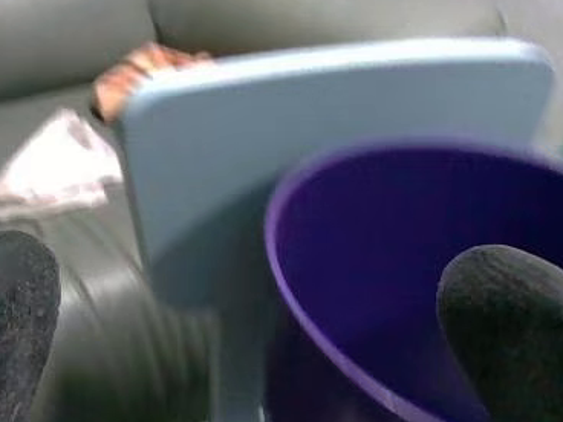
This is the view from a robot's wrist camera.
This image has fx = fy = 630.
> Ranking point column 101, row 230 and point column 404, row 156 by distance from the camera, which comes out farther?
Point column 101, row 230.
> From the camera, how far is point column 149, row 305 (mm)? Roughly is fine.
550 mm.
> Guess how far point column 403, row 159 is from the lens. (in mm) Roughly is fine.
471 mm.
